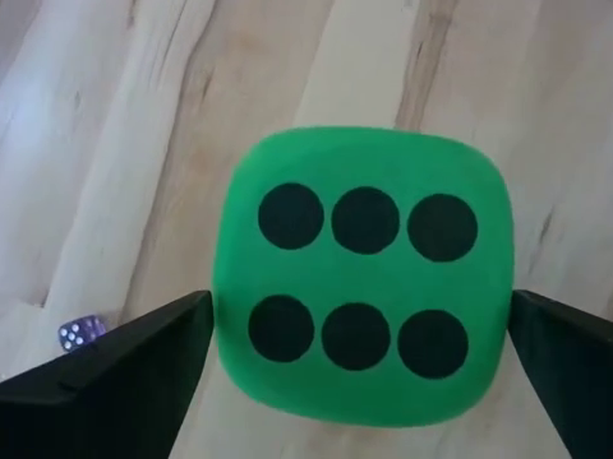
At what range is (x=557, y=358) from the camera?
3.32 inches

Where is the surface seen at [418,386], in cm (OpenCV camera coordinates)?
(2.7, 3.8, 9.9)

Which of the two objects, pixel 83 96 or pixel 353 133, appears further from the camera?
pixel 83 96

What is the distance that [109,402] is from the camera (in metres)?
0.065

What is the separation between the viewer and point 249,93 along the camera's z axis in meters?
0.193

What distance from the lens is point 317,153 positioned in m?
0.106

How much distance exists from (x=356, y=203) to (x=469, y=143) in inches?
3.93

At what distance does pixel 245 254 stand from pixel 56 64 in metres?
0.171

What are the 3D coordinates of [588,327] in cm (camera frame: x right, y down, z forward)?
(5.6, 1.9, 7.9)

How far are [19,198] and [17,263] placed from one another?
32mm

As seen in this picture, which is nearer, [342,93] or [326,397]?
[326,397]

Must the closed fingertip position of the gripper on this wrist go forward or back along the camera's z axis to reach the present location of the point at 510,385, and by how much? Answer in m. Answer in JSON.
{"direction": "forward", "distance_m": 0.061}

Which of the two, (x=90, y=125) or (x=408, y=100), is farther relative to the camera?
(x=90, y=125)

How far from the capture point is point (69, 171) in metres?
0.204

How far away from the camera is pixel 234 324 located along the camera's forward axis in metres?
0.108

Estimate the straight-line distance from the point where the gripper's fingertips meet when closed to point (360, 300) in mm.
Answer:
8

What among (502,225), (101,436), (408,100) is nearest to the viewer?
(101,436)

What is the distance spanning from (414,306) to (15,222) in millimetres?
200

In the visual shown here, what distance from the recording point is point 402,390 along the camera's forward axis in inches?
3.91

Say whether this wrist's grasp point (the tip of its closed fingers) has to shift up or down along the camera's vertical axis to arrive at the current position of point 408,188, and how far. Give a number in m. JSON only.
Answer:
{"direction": "up", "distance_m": 0.030}

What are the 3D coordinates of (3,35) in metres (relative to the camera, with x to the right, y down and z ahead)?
(-0.151, -0.097, 0.212)

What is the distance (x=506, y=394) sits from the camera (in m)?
0.170

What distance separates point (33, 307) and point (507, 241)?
8.30 inches

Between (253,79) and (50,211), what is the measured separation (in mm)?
117

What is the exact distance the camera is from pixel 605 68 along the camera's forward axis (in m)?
0.170

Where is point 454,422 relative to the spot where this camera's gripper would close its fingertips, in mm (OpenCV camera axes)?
(48, 63, 64)

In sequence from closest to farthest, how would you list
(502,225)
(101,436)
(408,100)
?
(101,436)
(502,225)
(408,100)
